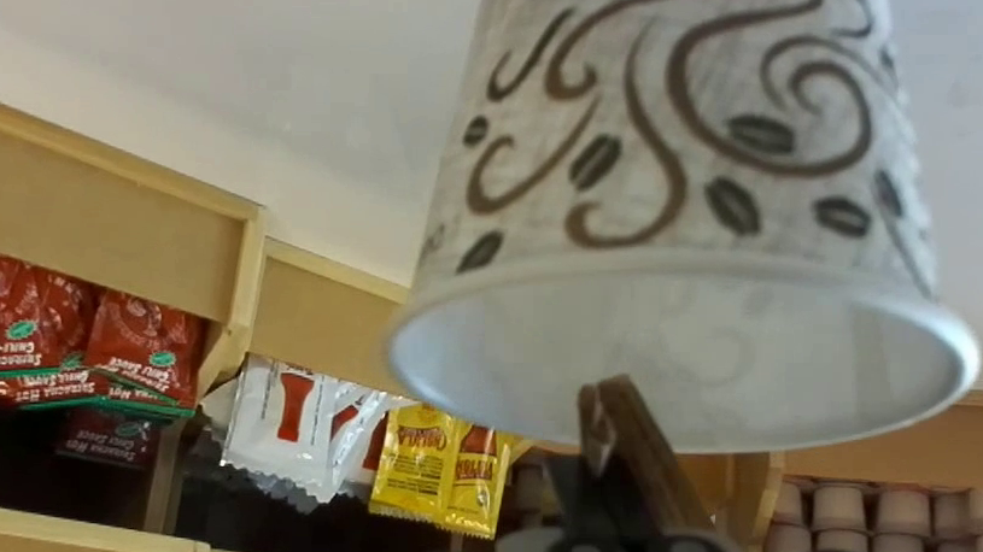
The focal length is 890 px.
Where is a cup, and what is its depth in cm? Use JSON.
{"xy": [679, 187], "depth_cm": 10.8}
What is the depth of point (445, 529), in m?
0.41
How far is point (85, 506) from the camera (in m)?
0.39
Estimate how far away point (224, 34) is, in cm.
24.6
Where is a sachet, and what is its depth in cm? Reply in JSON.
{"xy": [643, 447], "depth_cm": 15.5}
